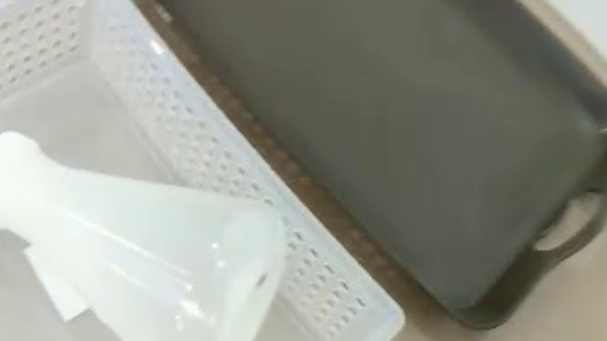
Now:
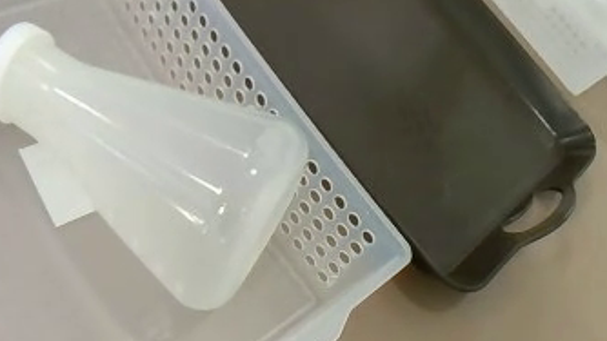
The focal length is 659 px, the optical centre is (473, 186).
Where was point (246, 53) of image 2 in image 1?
[219, 126]
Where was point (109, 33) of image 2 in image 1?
[103, 107]
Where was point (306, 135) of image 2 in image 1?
[287, 205]
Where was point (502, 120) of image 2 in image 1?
[535, 119]
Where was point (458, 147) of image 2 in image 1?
[484, 160]
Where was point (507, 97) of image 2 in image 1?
[541, 90]
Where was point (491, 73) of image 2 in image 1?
[522, 66]
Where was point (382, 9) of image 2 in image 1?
[395, 18]
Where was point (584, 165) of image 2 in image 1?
out of view
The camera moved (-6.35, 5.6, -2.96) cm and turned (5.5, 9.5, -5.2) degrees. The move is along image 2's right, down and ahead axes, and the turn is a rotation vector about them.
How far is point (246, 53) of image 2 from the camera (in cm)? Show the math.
In image 1: (219, 126)
Lens distortion: too large to triangulate
Depth ≈ 33.6 cm
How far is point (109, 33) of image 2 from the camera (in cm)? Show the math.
In image 1: (103, 107)
Lens distortion: too large to triangulate
Depth ≈ 36.7 cm
